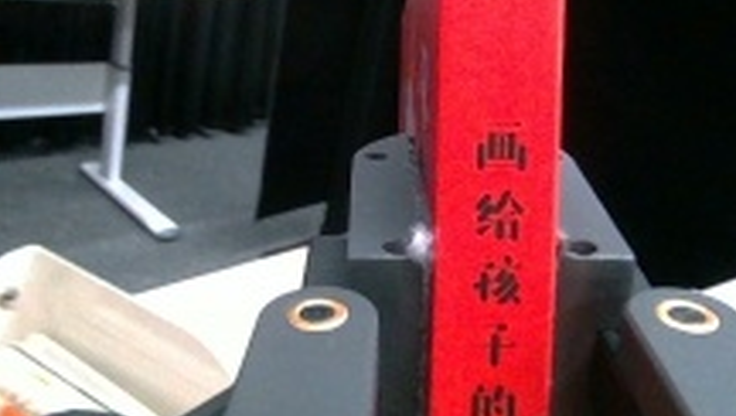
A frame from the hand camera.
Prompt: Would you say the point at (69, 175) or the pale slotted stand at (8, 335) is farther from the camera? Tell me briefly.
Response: Probably the point at (69, 175).

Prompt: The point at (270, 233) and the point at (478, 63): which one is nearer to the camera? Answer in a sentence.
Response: The point at (478, 63) is the nearer one.

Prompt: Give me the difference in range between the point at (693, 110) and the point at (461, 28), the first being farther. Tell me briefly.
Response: By about 1.36 metres.

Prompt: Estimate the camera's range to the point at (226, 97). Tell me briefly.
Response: 2.90 metres.

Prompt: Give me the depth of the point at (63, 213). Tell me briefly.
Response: Looks like 2.14 metres.

